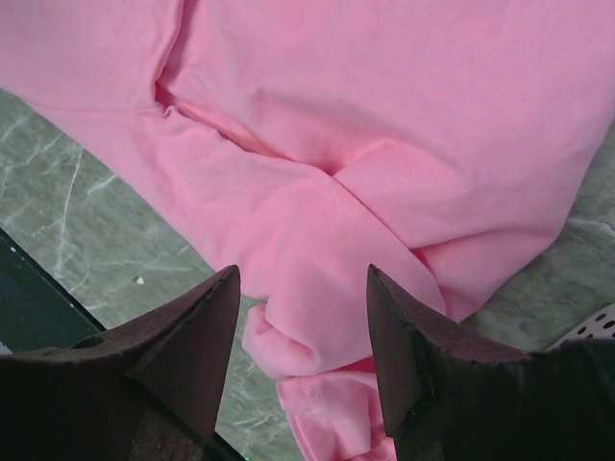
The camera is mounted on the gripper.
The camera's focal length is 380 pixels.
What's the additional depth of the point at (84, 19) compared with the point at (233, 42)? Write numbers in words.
Five centimetres.
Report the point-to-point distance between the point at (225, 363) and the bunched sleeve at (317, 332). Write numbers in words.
Seven centimetres.
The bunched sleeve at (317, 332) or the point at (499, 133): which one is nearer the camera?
The point at (499, 133).
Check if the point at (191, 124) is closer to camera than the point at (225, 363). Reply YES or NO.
NO.
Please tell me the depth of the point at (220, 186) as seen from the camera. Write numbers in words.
Twenty-four centimetres.
